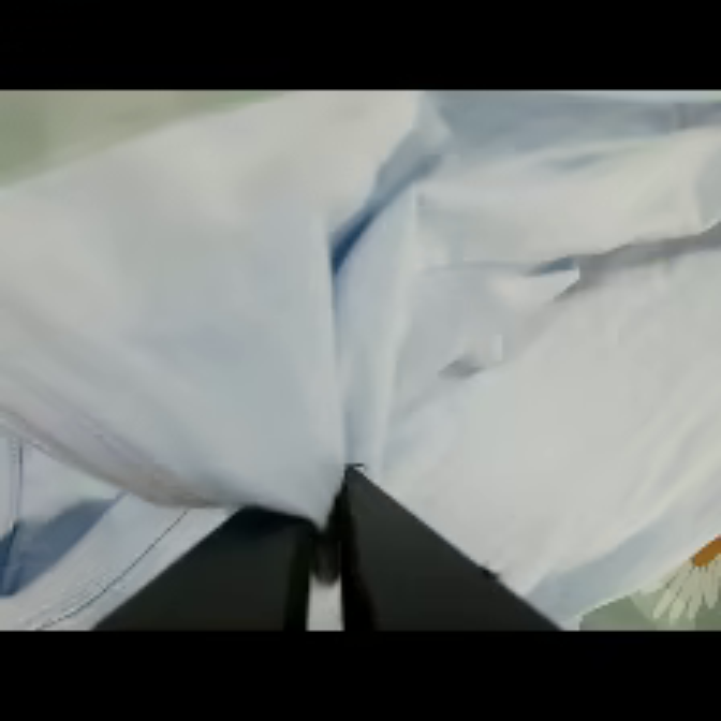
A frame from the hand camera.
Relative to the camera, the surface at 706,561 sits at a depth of 465 mm.
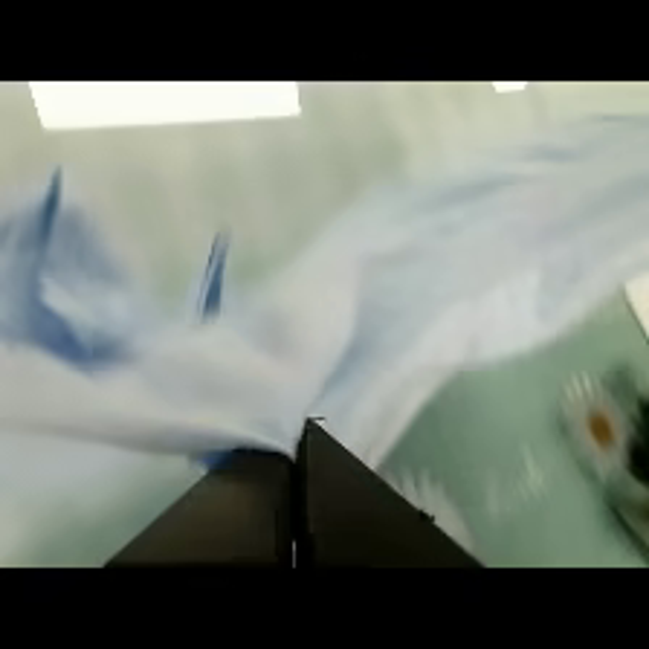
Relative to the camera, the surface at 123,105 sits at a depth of 640 mm.
